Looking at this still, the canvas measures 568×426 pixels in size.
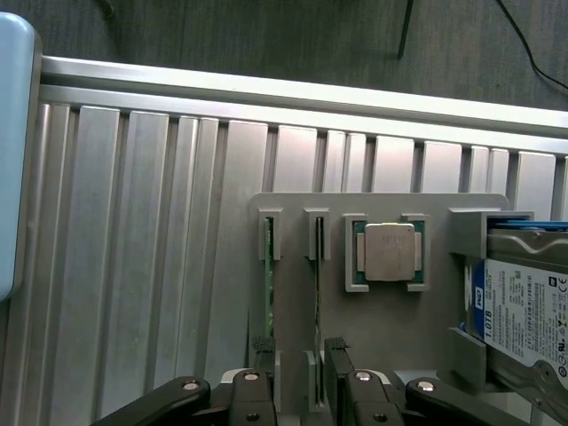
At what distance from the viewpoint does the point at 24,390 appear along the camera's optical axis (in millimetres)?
272

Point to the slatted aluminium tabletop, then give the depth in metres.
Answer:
(134, 231), 0.273 metres

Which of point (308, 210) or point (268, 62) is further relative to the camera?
point (268, 62)

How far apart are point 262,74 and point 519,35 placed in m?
0.89

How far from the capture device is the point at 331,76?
1141 millimetres

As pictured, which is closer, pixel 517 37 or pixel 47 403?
pixel 47 403

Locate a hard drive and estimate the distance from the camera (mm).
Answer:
(524, 306), 206 mm

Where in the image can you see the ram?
(268, 276)

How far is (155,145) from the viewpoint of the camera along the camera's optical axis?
0.27 m

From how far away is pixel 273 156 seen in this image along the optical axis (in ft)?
0.92

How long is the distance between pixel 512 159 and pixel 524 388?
0.585 feet

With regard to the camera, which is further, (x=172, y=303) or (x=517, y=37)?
(x=517, y=37)

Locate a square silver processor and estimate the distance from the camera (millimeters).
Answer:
(388,251), 261 millimeters

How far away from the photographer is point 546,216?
0.29 m

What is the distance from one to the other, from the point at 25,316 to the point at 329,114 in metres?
0.29

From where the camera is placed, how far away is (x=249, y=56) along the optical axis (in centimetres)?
112.4

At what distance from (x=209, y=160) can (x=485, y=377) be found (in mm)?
256

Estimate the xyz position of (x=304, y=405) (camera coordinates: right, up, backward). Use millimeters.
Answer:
(17, -146, -270)

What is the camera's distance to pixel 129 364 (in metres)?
0.27

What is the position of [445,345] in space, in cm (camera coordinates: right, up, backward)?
(13.0, -10.3, -27.7)

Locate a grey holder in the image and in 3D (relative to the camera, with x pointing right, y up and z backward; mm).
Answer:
(293, 207), at (8, 8, -273)

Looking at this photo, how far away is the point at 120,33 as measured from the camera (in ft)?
3.61
